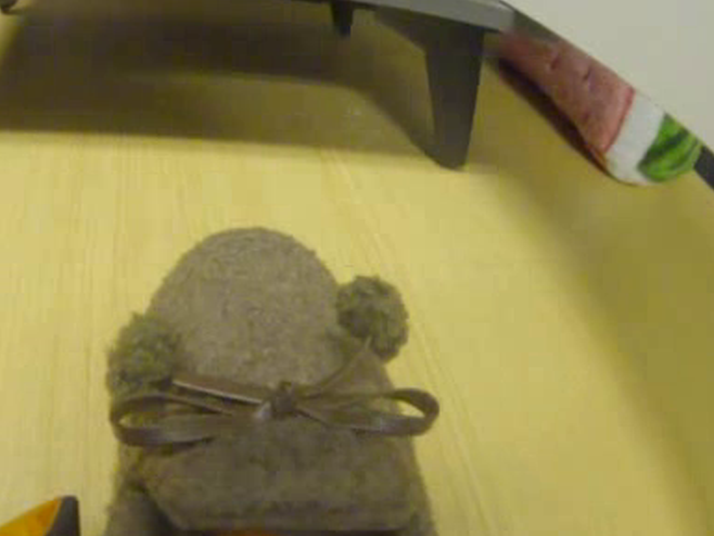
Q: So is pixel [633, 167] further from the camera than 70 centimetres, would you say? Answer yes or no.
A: no
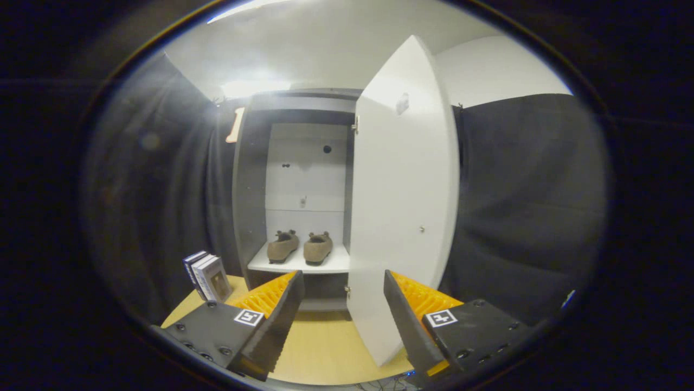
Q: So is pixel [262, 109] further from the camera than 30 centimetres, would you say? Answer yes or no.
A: yes
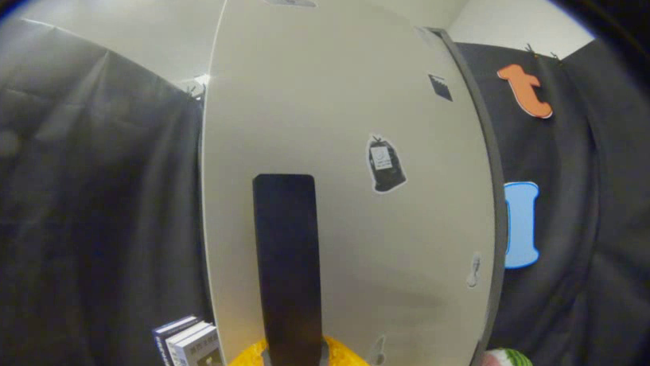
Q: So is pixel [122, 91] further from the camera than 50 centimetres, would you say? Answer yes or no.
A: yes
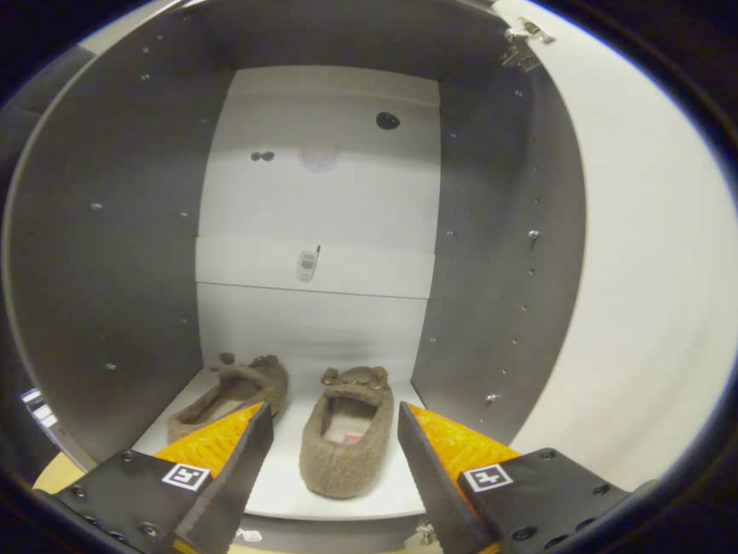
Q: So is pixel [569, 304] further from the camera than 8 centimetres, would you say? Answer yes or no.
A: yes
